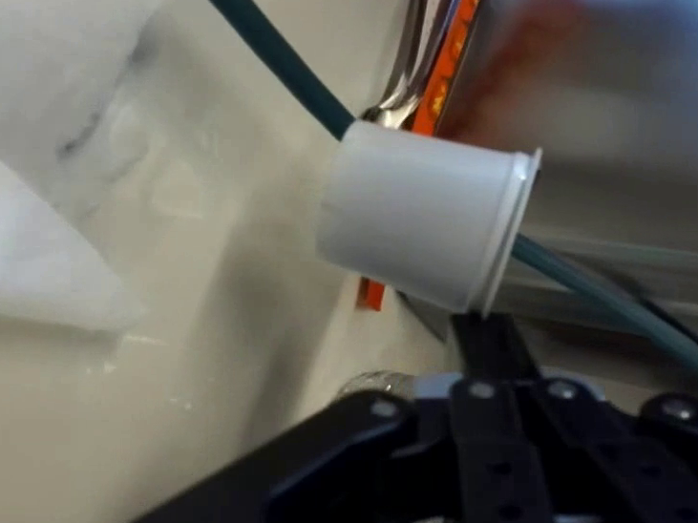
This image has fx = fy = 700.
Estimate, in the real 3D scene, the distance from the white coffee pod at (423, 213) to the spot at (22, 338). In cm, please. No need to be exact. 11 cm
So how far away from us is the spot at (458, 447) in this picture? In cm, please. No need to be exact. 10 cm
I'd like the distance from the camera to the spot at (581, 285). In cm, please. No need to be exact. 25 cm
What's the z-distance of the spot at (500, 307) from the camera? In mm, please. 305 mm
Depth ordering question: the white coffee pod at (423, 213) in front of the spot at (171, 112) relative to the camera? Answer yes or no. yes
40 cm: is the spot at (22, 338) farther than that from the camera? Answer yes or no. no
